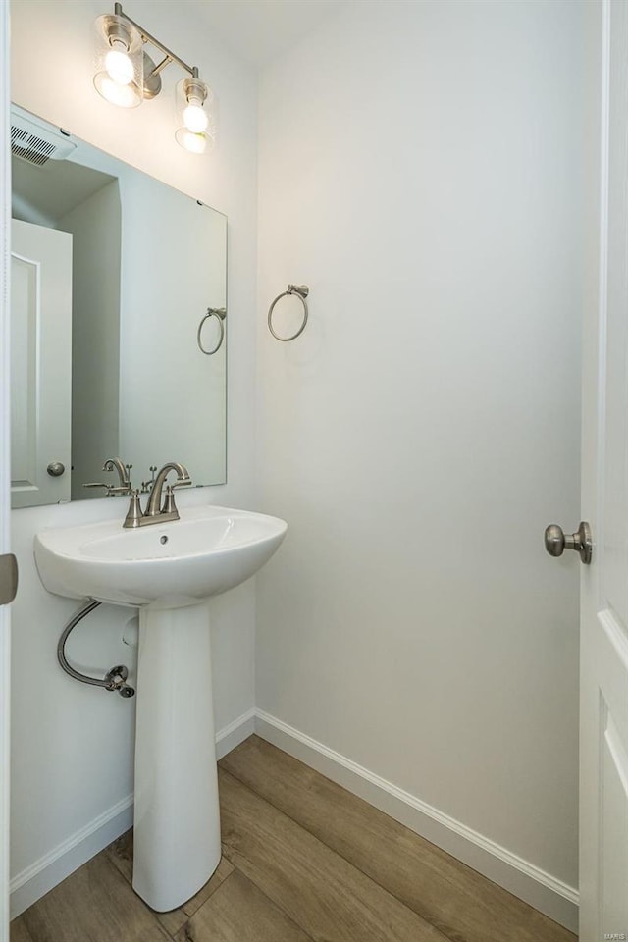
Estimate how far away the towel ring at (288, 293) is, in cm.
145.7
